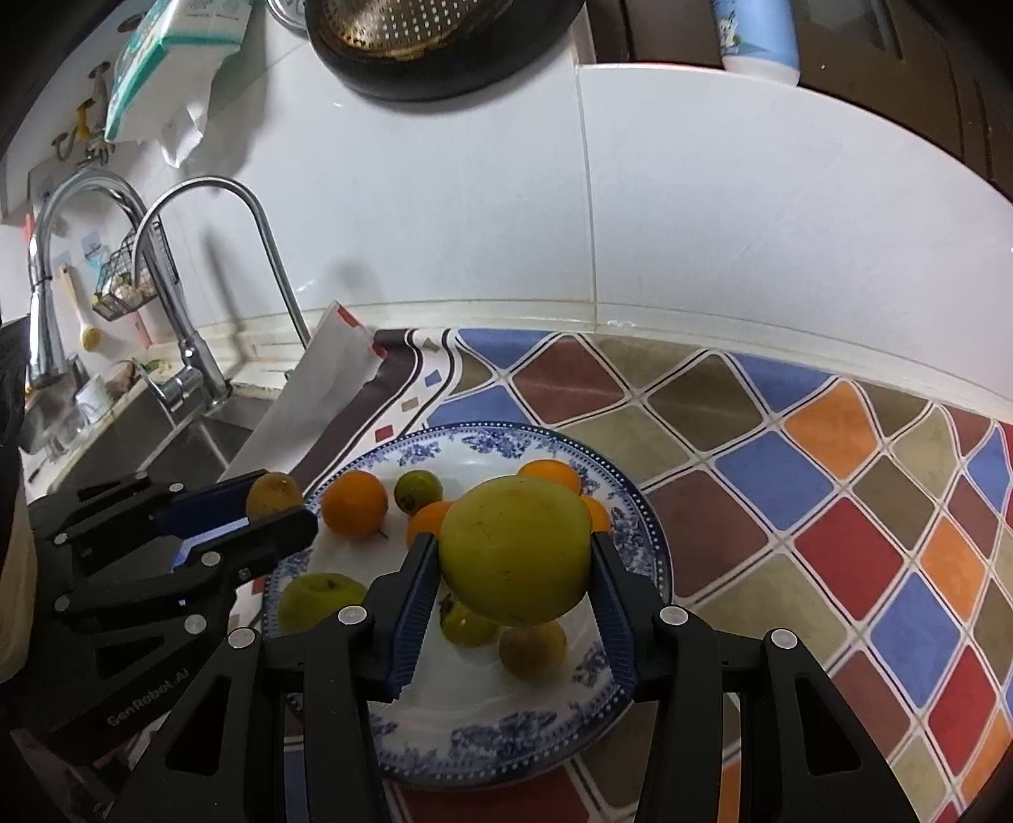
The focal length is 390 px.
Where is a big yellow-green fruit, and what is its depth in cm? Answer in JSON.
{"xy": [515, 541], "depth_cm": 10.1}
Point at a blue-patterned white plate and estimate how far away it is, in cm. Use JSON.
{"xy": [466, 724], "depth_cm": 12.9}
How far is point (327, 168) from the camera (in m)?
0.27
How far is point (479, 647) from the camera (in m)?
0.16
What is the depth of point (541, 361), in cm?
29.9
